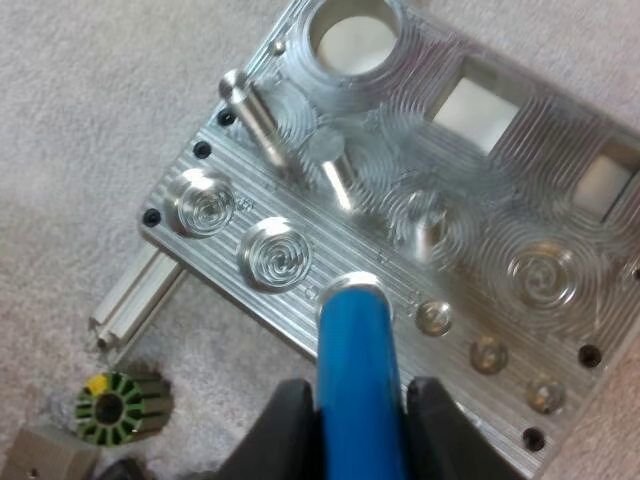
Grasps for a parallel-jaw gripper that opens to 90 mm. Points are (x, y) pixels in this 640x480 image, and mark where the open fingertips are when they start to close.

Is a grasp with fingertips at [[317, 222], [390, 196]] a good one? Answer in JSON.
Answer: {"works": false, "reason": "slips"}

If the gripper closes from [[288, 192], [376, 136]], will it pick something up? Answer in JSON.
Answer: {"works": true}

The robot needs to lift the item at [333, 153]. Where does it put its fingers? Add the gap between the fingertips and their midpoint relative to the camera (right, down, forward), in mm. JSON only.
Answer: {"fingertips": [[302, 185], [372, 155]], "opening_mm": 38, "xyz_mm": [5, -40, 308]}

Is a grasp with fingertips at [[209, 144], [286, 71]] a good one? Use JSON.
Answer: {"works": true}

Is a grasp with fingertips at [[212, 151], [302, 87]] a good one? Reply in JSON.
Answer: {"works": true}

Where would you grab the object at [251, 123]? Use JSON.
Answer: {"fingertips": [[221, 134], [284, 92]]}

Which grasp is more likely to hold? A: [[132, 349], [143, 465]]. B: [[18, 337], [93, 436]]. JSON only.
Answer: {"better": "A", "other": "finger_hits_object"}

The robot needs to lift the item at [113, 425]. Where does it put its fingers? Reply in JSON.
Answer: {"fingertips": [[132, 354], [135, 461]]}

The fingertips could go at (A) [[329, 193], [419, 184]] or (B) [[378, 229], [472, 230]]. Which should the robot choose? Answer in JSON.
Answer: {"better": "B", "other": "slips"}

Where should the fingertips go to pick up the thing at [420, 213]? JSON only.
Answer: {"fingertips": [[386, 225], [464, 226]]}

